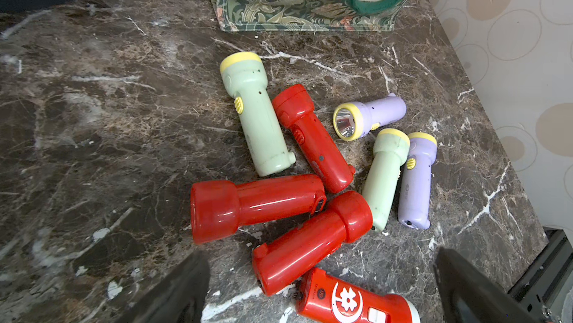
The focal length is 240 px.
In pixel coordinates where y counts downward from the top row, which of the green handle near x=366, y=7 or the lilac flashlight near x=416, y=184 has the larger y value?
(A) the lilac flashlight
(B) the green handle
A
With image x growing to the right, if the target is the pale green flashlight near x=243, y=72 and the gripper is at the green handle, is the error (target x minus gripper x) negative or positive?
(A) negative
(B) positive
A
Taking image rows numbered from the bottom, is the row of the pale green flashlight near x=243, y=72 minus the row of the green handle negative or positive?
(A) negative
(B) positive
A
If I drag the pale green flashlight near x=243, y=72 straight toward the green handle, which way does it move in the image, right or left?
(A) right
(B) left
A
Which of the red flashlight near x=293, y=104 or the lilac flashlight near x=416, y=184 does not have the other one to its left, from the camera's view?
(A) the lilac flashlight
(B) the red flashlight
B
